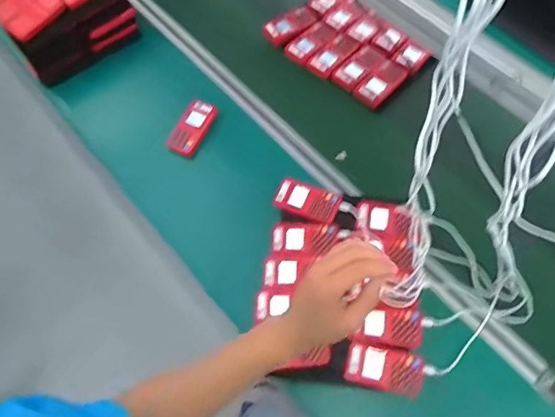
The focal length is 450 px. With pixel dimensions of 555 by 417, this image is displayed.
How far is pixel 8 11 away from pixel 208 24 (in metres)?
1.35

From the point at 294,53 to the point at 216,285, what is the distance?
0.65 metres

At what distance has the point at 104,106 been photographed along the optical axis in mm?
1100

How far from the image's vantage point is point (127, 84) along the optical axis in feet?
3.58

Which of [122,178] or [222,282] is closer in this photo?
[122,178]

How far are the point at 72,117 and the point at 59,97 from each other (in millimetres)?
52

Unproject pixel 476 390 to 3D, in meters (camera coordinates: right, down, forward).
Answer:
(0.345, 0.314, 0.769)

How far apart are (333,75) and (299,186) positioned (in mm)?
298

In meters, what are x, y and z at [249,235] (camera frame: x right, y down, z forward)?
(-0.075, 0.071, 1.227)

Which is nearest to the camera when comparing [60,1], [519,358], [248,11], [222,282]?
[519,358]

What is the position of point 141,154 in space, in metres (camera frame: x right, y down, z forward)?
(-0.317, -0.127, 1.078)

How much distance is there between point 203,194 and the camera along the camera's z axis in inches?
44.67

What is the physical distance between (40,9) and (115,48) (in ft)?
0.55

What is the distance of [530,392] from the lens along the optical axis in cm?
72.6

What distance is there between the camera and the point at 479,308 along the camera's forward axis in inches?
30.23

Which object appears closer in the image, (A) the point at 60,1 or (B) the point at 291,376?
(B) the point at 291,376

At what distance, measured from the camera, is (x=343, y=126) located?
1.09 metres

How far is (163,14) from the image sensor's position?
115.9 centimetres

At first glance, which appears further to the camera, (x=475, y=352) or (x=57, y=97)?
(x=57, y=97)

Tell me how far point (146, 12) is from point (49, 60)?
0.805ft

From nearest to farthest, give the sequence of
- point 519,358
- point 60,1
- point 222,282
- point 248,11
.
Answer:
point 519,358 → point 60,1 → point 222,282 → point 248,11

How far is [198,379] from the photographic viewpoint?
0.45 m

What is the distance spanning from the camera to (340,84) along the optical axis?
3.299ft
